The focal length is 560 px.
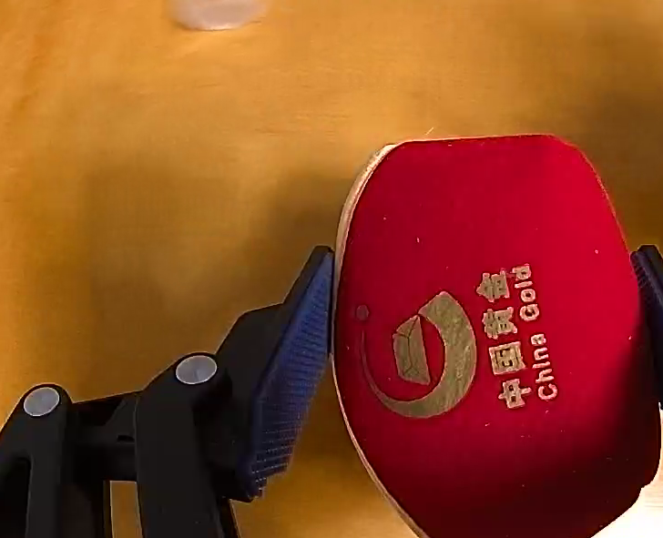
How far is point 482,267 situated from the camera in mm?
94

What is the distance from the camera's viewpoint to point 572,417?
8.6 centimetres

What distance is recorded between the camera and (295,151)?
0.183 meters

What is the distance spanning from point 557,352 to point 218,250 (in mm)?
115

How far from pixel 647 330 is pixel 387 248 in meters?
0.050

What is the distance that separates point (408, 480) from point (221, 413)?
0.036m

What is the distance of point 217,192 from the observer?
0.180 m

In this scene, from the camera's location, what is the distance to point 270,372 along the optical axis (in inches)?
3.35

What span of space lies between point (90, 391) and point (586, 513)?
141mm

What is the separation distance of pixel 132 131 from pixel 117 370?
0.270ft

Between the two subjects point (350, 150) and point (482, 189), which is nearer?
point (482, 189)

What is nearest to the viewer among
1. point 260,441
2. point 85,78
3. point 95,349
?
point 260,441

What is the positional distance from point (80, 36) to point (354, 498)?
0.648 ft

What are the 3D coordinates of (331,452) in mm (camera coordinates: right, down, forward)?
(-3, 52, 154)

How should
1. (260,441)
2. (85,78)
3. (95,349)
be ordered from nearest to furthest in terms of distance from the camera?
(260,441) → (95,349) → (85,78)

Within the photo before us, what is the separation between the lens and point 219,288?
0.560ft

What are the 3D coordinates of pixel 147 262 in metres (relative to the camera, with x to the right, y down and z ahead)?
(-0.059, 0.000, 0.175)

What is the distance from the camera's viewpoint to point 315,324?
0.339ft

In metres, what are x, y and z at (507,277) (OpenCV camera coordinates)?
(0.029, 0.002, 0.092)

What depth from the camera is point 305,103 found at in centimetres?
18.9

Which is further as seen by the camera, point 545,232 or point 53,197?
point 53,197

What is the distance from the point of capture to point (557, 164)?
9.3cm
